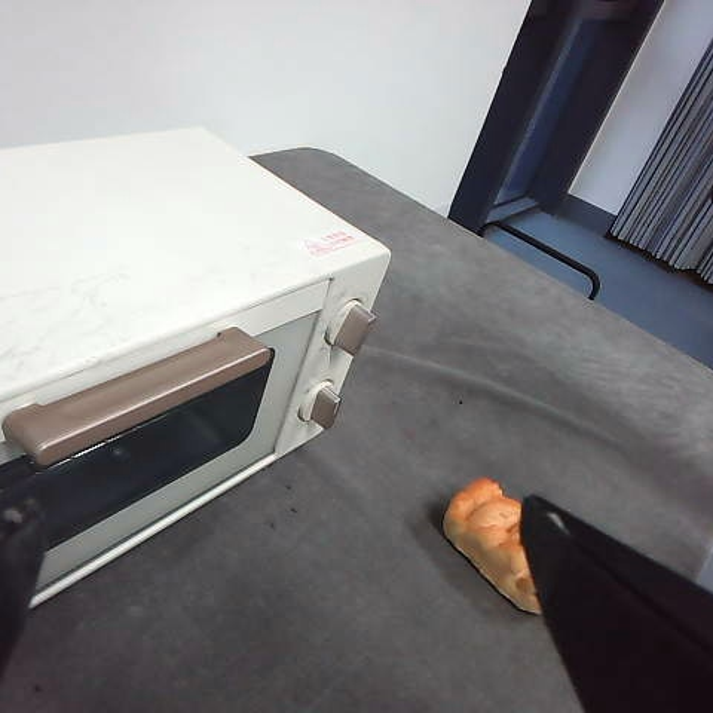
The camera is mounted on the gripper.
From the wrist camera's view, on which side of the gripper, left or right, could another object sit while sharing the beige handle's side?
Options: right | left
left
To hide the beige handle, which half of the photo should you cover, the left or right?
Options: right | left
left
